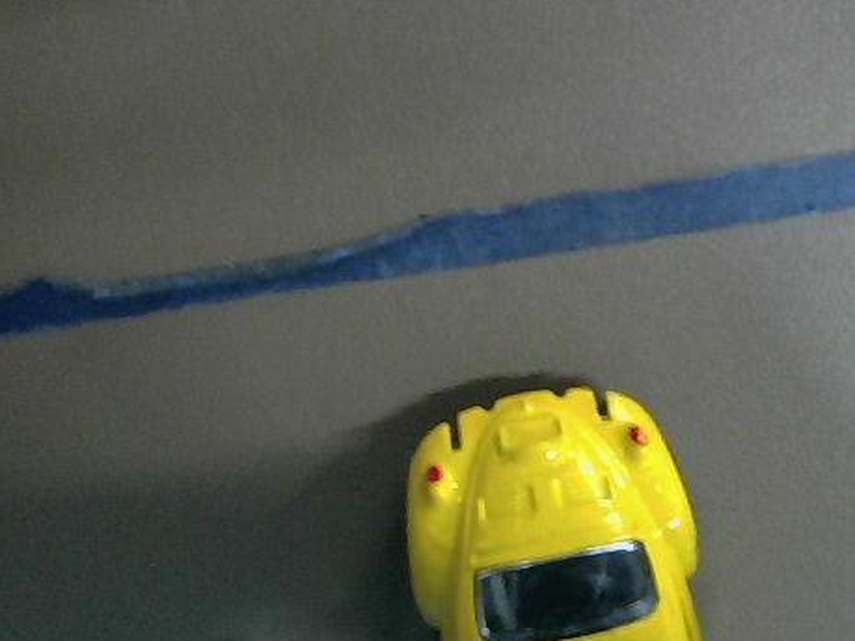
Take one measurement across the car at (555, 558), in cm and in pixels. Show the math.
Real size ≈ 4.5 cm
Edges: (411, 569), (695, 548)
Size in pixels = √((695 − 411)² + (569 − 548)²) = 285 px
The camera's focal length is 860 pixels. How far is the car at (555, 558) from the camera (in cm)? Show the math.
Depth = focal length × real size / size in pixels = 860 × 4.5 / 285 = 13.6 cm
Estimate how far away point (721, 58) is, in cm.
13.9
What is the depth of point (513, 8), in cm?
13.5
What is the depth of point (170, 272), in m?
0.142
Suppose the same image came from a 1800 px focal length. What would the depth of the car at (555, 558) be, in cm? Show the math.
Depth = focal length × real size / size in pixels = 1800 × 4.5 / 285 = 28.4 cm
